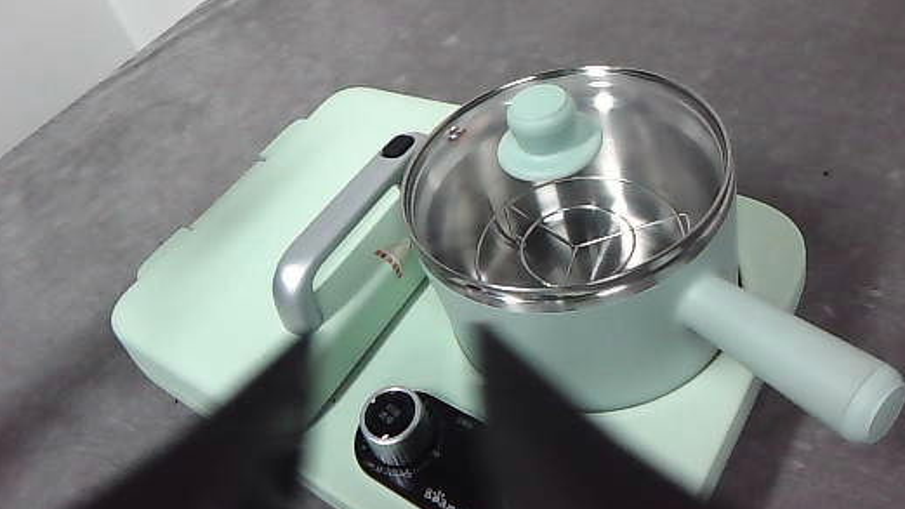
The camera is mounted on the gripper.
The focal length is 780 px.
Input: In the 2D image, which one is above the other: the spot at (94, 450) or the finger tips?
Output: the finger tips
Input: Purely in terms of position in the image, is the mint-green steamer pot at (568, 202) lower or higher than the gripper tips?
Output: higher
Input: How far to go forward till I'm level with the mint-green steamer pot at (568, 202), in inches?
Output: 10.4
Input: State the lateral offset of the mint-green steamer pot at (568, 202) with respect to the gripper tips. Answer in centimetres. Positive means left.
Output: -9.1
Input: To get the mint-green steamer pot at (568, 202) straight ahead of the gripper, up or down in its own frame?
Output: down
